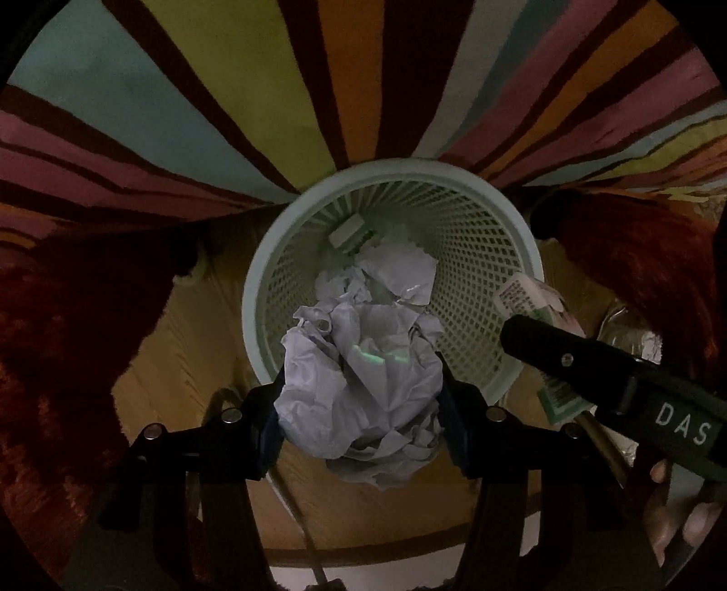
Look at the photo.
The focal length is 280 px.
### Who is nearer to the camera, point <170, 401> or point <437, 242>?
point <437, 242>

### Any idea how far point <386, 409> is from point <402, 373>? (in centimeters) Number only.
1.1

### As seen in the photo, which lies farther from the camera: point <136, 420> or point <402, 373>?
point <136, 420>

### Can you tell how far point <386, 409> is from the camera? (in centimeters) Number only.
7.1

